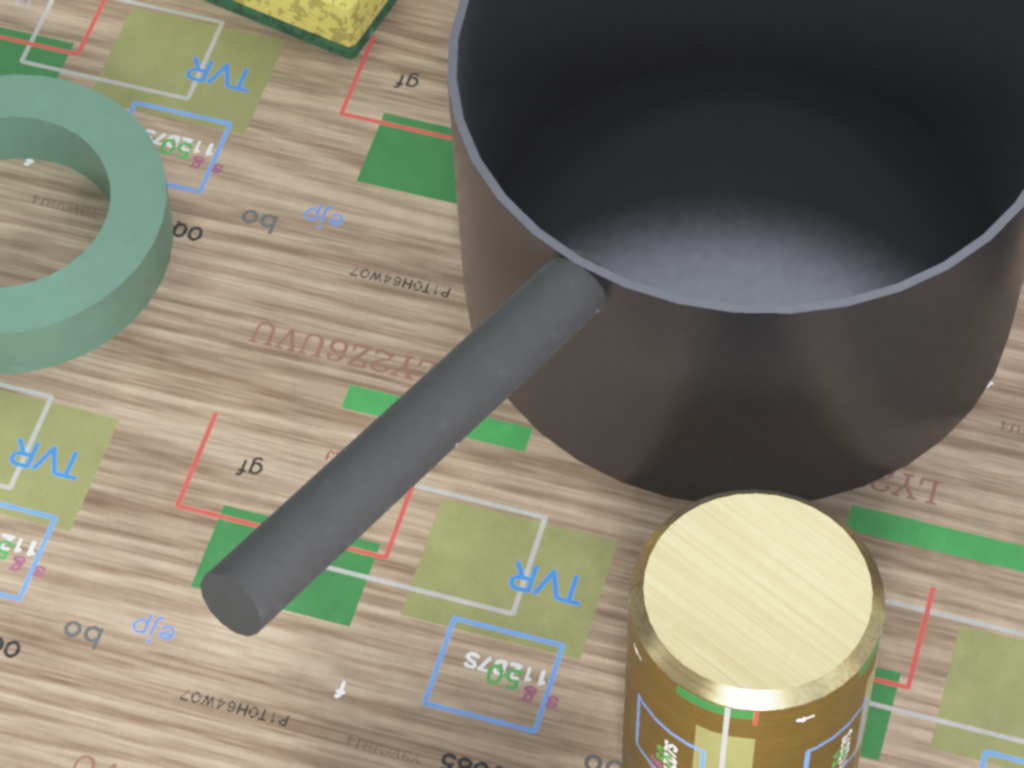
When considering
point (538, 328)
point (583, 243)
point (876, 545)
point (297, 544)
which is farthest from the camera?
point (583, 243)

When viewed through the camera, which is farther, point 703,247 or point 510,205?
point 703,247

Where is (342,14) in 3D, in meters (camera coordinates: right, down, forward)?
(-0.062, -0.135, 1.130)

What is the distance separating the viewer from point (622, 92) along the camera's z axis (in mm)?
1136

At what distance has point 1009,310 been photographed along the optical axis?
3.390 feet

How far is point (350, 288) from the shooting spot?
42.98 inches

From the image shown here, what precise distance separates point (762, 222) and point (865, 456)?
0.115m

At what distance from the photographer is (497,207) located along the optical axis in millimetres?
973

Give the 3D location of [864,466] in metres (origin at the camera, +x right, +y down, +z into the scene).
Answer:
(0.117, 0.027, 1.032)

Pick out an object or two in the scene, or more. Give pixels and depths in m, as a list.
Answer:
- pot (710, 208): 1.105 m

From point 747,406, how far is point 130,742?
0.225m

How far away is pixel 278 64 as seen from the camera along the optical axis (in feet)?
3.774

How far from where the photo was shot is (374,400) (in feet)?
3.493

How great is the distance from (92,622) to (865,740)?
0.255 m

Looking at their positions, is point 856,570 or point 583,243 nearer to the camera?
point 856,570

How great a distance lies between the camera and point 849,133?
1124 mm

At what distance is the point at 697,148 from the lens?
112.1cm

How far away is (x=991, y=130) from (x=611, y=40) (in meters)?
0.141
